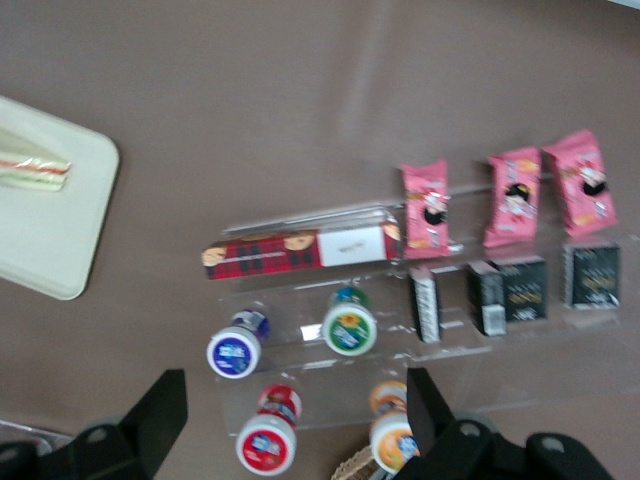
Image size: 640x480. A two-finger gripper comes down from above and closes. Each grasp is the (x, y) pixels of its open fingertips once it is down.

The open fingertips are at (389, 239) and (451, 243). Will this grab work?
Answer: No

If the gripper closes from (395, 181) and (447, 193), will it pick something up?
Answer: Yes

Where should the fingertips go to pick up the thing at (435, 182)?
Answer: [[389, 189], [453, 189]]

